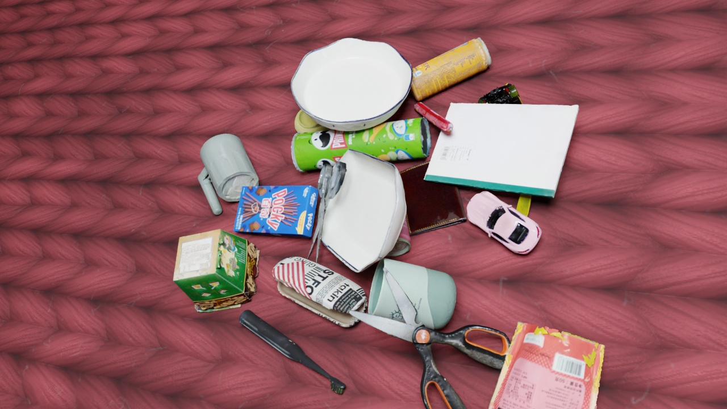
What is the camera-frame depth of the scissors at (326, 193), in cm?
86.2
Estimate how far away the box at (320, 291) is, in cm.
81.8
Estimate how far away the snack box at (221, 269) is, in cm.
86.5
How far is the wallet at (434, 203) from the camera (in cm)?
84.6
